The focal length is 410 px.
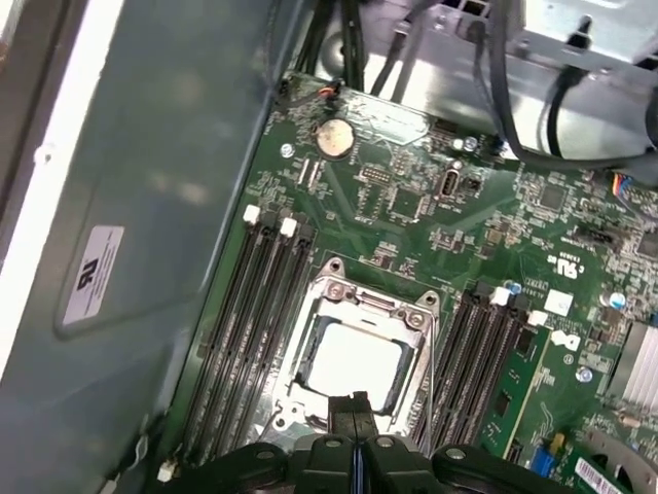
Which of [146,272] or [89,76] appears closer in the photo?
[89,76]

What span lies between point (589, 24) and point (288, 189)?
15.0cm

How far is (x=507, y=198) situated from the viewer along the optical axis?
22.2 cm

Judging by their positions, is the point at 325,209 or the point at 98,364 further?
the point at 325,209

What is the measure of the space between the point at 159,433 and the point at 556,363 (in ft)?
0.742

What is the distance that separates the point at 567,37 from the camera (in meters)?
0.141

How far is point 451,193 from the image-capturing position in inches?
8.78

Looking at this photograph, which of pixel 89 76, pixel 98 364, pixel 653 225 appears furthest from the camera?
pixel 653 225

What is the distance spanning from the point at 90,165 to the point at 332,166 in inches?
5.56

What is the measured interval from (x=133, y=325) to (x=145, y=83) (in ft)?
0.301

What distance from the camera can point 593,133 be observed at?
23.2cm

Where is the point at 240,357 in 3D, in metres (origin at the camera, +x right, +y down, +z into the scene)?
(-0.049, 0.060, 0.230)

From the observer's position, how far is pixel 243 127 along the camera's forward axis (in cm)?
20.3

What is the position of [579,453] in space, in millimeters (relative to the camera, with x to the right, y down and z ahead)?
(123, 98, 197)

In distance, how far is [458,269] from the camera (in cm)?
22.4

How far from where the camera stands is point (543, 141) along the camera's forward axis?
23.3cm

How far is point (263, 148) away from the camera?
0.229 metres

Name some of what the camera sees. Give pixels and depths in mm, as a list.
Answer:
- coin battery (334,137): 221 mm
- cpu cover (365,303): 221 mm
